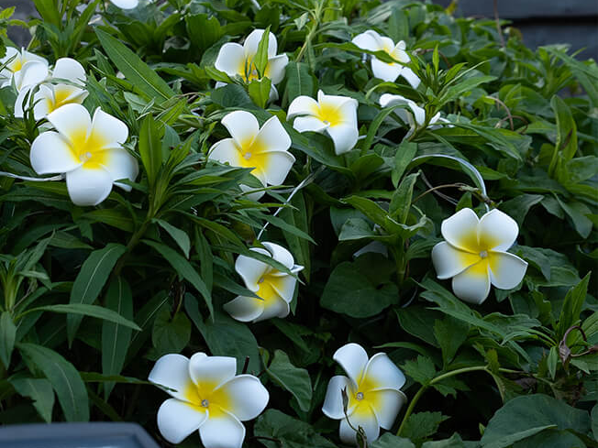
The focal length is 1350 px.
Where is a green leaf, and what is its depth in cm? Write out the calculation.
Position in the image: (530, 421)
Edges: (483, 433), (587, 412)
Span in the image = √((587 − 483)² + (433 − 412)²) = 106 px
Actual span ≈ 8.0 cm
Depth = focal length × actual span ÷ span in the image = 1350 × 8.0 ÷ 106 = 101.9 cm
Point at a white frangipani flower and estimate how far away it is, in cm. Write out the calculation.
Position in the image: (206, 399)
Edges: (149, 375), (251, 419)
Span in the image = √((251 − 149)² + (419 − 375)²) = 111 px
Actual span ≈ 7.9 cm
Depth = focal length × actual span ÷ span in the image = 1350 × 7.9 ÷ 111 = 96.1 cm
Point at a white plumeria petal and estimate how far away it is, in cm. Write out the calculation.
Position in the image: (179, 420)
Edges: (158, 425), (207, 413)
Span in the image = √((207 − 158)² + (425 − 413)²) = 50 px
Actual span ≈ 3.6 cm
Depth = focal length × actual span ÷ span in the image = 1350 × 3.6 ÷ 50 = 97.2 cm
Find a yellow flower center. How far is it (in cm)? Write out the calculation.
Position in the image: (209, 398)
Edges: (187, 388), (231, 408)
Span in the image = √((231 − 187)² + (408 − 388)²) = 48 px
Actual span ≈ 3.4 cm
Depth = focal length × actual span ÷ span in the image = 1350 × 3.4 ÷ 48 = 95.6 cm
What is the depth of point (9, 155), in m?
1.014
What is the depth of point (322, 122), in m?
1.135
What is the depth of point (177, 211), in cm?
96.5
